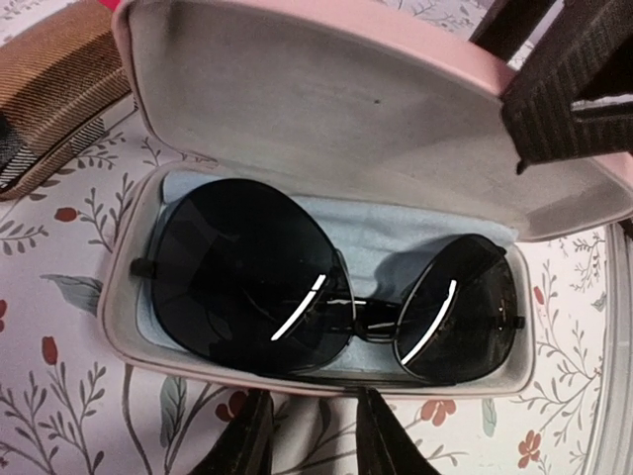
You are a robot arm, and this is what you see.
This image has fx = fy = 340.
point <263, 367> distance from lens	8.9cm
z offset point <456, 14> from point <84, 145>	17.9cm
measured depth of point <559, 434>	11.8cm
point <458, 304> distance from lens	10.6cm
